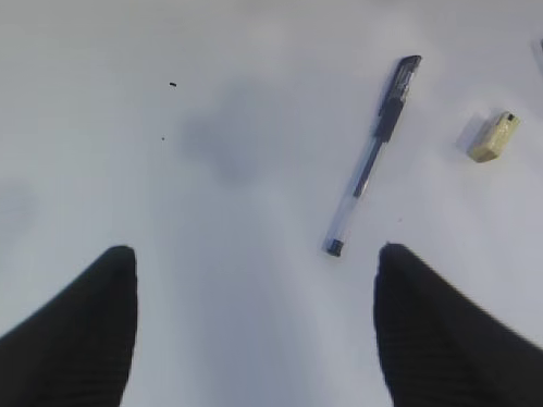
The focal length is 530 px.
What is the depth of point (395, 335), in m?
0.11
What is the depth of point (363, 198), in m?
0.34
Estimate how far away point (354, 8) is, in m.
0.38
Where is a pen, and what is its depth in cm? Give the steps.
Pixel: (395, 97)
Endpoints: (332, 255), (411, 56)
Apparent span = √((411 − 332)² + (255 − 56)²) = 214 px
Actual span ≈ 14.8 cm
Distance = focal length × actual span ÷ apparent span = 530 × 14.8 ÷ 214 = 36.7 cm
